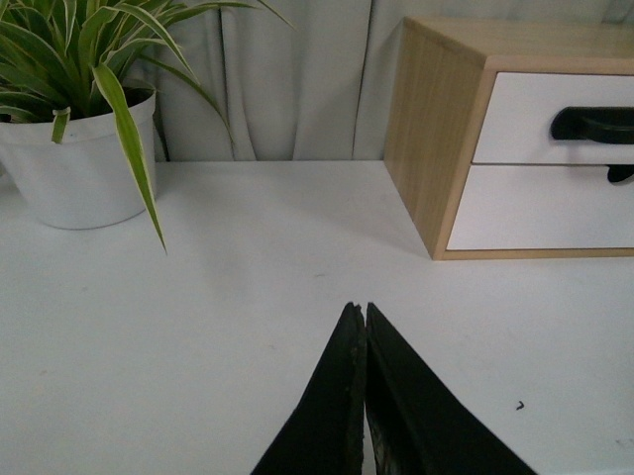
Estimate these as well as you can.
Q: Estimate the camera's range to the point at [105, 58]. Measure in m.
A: 0.366 meters.
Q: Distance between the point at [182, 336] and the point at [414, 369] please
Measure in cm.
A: 30.4 centimeters.
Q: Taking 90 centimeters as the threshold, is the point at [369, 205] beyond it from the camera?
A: Nope.
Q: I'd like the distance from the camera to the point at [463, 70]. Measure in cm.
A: 34.7 centimeters.
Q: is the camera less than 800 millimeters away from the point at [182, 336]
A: Yep.
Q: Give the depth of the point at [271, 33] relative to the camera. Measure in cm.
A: 50.7 centimeters.
